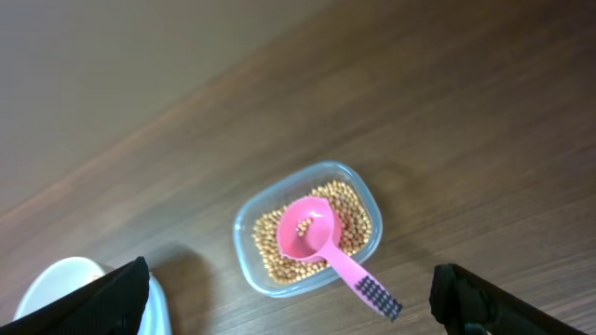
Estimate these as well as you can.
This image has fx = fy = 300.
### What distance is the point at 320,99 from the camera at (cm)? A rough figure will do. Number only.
46

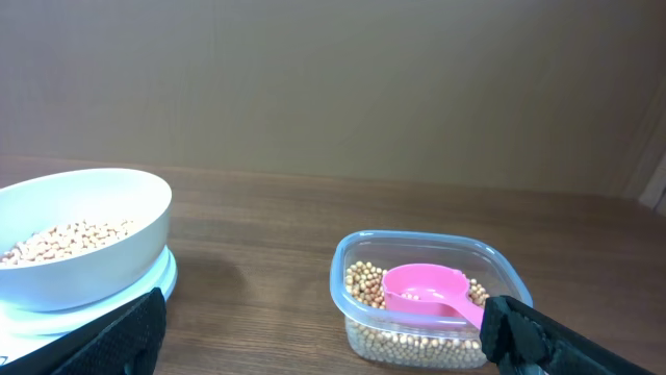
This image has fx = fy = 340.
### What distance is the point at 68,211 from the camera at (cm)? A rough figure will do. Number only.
36

